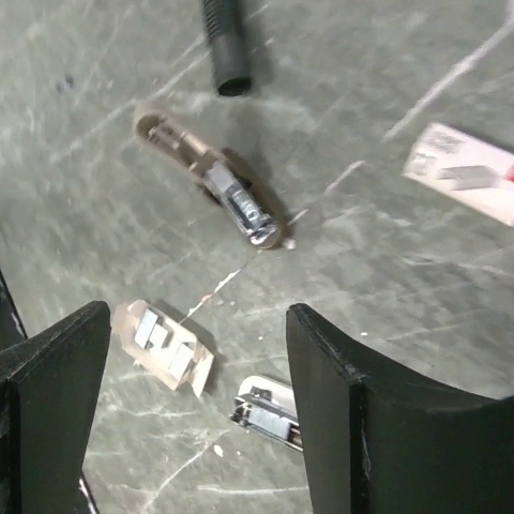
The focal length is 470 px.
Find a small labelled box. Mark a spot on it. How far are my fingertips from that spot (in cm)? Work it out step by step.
Where the fingertips would meet: at (197, 313), depth ≈ 14.9 cm
Small labelled box: at (485, 177), depth ≈ 20.4 cm
Forward = object depth - fingertip depth = 20.4 - 14.9 = 5.5 cm
Right of the fingertips ≈ 12.5 cm
Down from the fingertips ≈ -5.3 cm
Total distance = √(forward² + right² + down²) = √(5.5² + 12.5² + (-5.3)²) = 14.6 cm
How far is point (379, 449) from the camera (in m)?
0.064
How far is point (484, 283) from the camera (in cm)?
22.1
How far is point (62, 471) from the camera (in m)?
0.101
